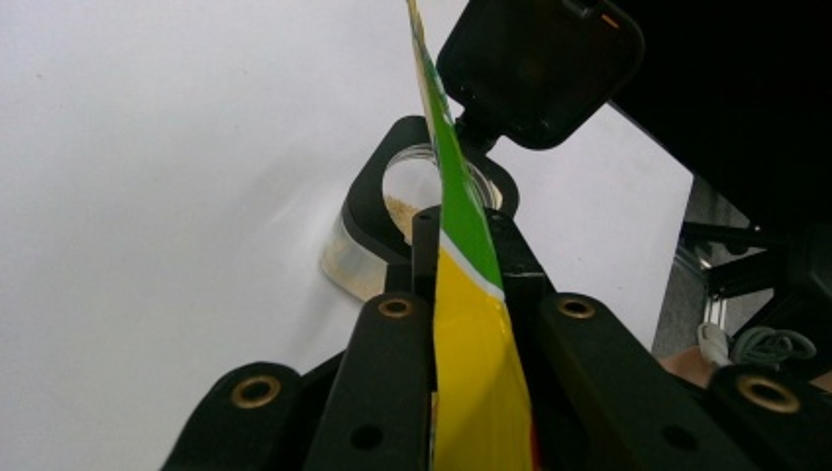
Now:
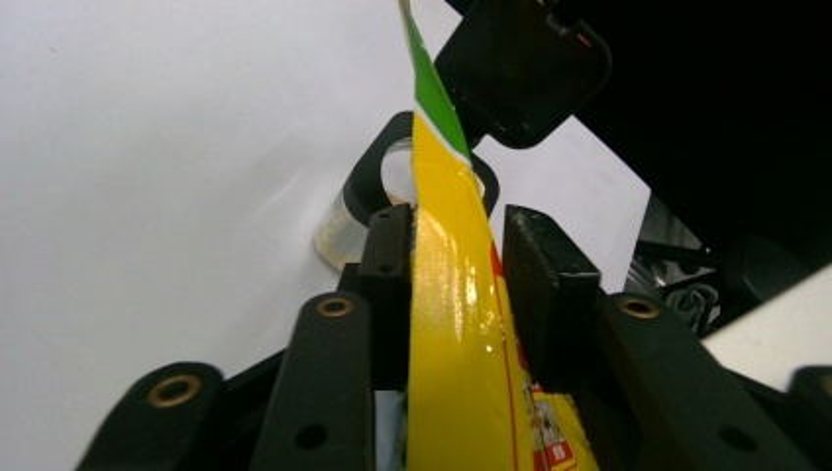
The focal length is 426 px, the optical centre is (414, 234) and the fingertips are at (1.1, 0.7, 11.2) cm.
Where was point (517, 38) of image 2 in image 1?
[530, 23]
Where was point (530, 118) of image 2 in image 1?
[551, 115]
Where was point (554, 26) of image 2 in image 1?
[573, 7]
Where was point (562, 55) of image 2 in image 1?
[585, 40]
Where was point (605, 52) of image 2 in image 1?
[636, 33]
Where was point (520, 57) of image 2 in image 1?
[536, 46]
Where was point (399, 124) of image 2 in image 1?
[401, 131]
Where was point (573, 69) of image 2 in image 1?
[599, 56]
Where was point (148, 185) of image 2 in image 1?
[143, 213]
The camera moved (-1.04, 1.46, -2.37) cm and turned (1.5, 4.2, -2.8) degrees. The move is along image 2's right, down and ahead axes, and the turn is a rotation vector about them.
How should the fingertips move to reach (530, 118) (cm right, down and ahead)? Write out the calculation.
Same point in image 1: (551, 115)
Lens distortion: small
With the camera's turn undone = (551, 115) rotated by (-1.5, -4.2, 2.8) degrees = (522, 135)
Parallax in y = 135 - 118 = 17 px
Pixels from centre = 135 - 234 = -99 px
Depth = (focal length × move down - pixels from centre × move ahead) / parallax = (426 × 1.46 - (-99) × (-2.37)) / 17 = (621.96 - 234.63) / 17 = 387.33 / 17 = 22.8 cm
Right of the camera = (x - centre x) × depth / focal length = (530 - 414) × 22.8 / 426 = 6.2 cm
Down from the camera = (y - centre y) × depth / focal length = (118 - 234) × 22.8 / 426 = -6.2 cm
Offset = (right, down, depth) - fingertips = (6.2, -6.2, 22.8) - (1.1, 0.7, 11.2) = (5.1, -6.9, 11.6) cm
Between the fingers? no
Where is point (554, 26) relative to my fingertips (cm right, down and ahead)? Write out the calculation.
Same point in image 1: (573, 7)
Lens distortion: small
With the camera's turn undone = (573, 7) rotated by (-1.5, -4.2, 2.8) degrees = (547, 33)
Parallax in x = 547 - 554 = -7 px, too small to triangulate
Estimated depth ≈ 19.5 cm
Right of the camera = (x - centre x) × depth / focal length = (554 - 414) × 19.5 / 426 = 6.4 cm
Down from the camera = (y - centre y) × depth / focal length = (26 - 234) × 19.5 / 426 = -9.5 cm
Offset = (right, down, depth) - fingertips = (6.4, -9.5, 19.5) - (1.1, 0.7, 11.2) = (5.3, -10.2, 8.3) cm
Between the fingers? no
